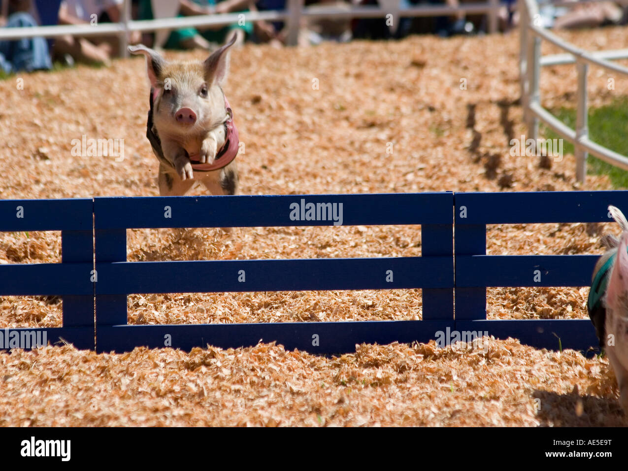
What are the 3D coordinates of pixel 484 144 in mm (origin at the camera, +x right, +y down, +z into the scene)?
(1959, -1047, 8510)

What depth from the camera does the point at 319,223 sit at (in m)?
4.43

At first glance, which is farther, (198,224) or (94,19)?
(94,19)

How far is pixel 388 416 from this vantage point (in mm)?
3503

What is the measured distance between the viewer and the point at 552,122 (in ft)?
25.0

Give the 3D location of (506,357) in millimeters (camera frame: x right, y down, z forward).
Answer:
(1088, 690, 4204)

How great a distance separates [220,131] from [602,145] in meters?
4.59

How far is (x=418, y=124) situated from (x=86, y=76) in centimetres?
483

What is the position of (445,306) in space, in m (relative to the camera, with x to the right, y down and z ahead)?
(0.80, 0.43, 4.50)

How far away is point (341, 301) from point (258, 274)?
0.90 metres

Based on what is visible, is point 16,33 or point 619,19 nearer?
point 16,33

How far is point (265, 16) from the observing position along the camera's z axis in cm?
1246

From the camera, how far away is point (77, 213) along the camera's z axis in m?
4.38

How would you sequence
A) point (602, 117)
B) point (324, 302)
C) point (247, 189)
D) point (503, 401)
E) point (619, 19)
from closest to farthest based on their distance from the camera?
point (503, 401) < point (324, 302) < point (247, 189) < point (602, 117) < point (619, 19)

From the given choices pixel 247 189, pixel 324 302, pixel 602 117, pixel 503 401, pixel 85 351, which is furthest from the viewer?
pixel 602 117

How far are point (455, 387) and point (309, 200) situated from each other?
138 cm

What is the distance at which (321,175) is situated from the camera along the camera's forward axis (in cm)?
776

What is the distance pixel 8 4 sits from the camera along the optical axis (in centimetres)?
1149

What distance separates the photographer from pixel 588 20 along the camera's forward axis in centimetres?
1411

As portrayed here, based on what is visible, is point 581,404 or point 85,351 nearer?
point 581,404

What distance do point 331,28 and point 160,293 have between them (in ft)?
34.8

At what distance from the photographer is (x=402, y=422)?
3448mm

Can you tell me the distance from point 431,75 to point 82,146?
5327mm
